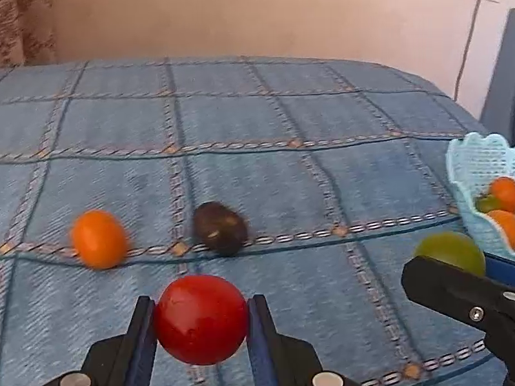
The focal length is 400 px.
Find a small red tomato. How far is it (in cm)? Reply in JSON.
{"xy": [199, 314], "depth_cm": 10.9}
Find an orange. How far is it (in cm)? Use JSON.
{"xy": [99, 238], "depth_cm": 25.0}
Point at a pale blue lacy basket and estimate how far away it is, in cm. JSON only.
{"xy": [475, 160], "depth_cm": 31.8}
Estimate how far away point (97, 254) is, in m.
0.250
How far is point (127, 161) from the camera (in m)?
0.361
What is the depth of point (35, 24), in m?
1.024
